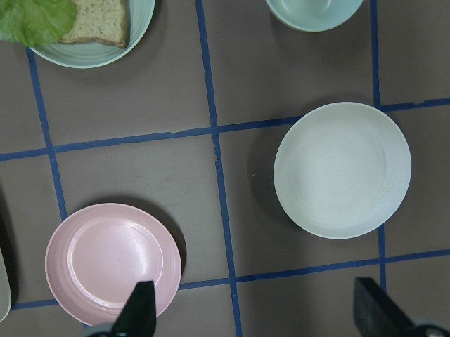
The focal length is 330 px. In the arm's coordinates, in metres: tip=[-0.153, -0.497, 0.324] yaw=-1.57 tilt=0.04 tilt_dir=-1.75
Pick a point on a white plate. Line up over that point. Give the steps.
White plate: at (342, 168)
Spot straight below the gripper: (228, 181)
Gap right in the image ≈ 0.172 m
Gap up in the image ≈ 0.016 m
Image right, in the arm's axes = (cos(yaw), sin(yaw)) = (cos(-1.57), sin(-1.57)) = (0.001, -1.000)
Image up, in the arm's axes = (-sin(yaw), cos(yaw)) = (1.000, 0.001)
Move = gap right * image right + gap up * image up = 0.172 * (0.001, -1.000) + 0.016 * (1.000, 0.001) = (0.016, -0.172) m
New position = tip + move = (-0.153, -0.497) + (0.016, -0.172) = (-0.137, -0.669) m
Length of the move = sqrt(0.016^2 + (-0.172)^2) = 0.173 m
Already lined up (within 0.02 m)? 0.173 >= 0.02, so no
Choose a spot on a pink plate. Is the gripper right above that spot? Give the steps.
Pink plate: at (108, 247)
Spot straight below the gripper: (228, 181)
Gap right in the image ≈ -0.188 m
Gap up in the image ≈ -0.098 m
Image right, in the arm's axes = (cos(yaw), sin(yaw)) = (cos(-1.57), sin(-1.57)) = (0.001, -1.000)
Image up, in the arm's axes = (-sin(yaw), cos(yaw)) = (1.000, 0.001)
Move = gap right * image right + gap up * image up = -0.188 * (0.001, -1.000) + (-0.098) * (1.000, 0.001) = (-0.098, 0.188) m
New position = tip + move = (-0.153, -0.497) + (-0.098, 0.188) = (-0.251, -0.309) m
Length of the move = sqrt((-0.098)^2 + 0.188^2) = 0.212 m
Lined up (within 0.02 m)? 0.212 >= 0.02, so no
